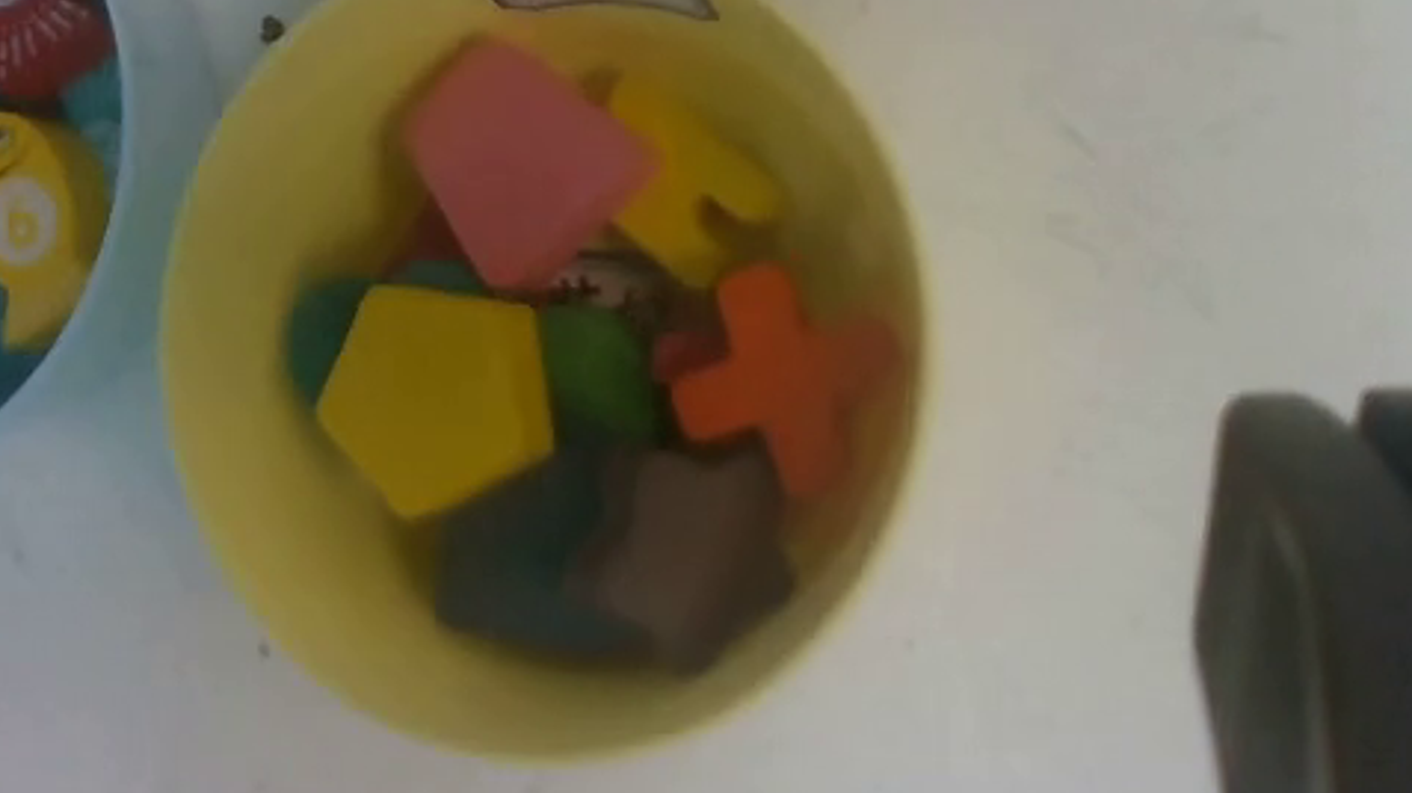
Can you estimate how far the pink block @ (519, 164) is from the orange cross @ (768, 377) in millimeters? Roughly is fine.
Just about 53 mm.
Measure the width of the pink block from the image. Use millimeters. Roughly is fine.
Looks like 37 mm.
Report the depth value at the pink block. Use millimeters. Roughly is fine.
About 286 mm from the camera.
